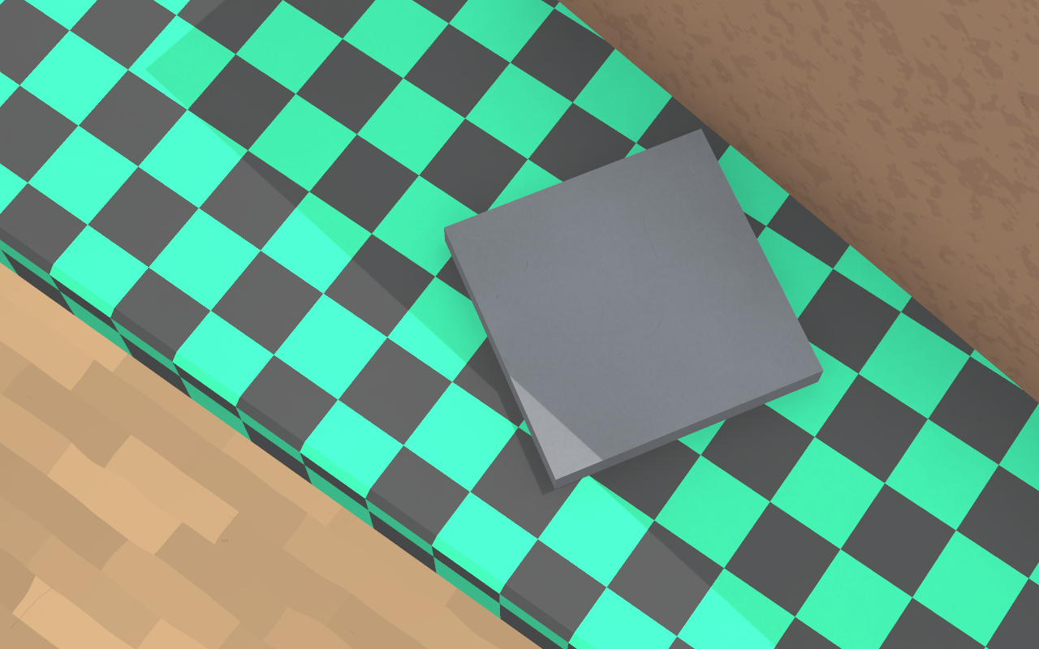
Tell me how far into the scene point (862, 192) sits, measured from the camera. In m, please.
0.396

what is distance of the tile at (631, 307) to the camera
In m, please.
0.405

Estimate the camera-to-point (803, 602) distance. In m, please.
0.391

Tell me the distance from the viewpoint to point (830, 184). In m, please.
0.404

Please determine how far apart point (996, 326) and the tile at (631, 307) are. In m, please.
0.077

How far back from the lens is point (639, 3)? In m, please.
0.409

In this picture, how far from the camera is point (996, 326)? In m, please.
0.395

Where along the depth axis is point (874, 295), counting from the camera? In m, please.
0.414

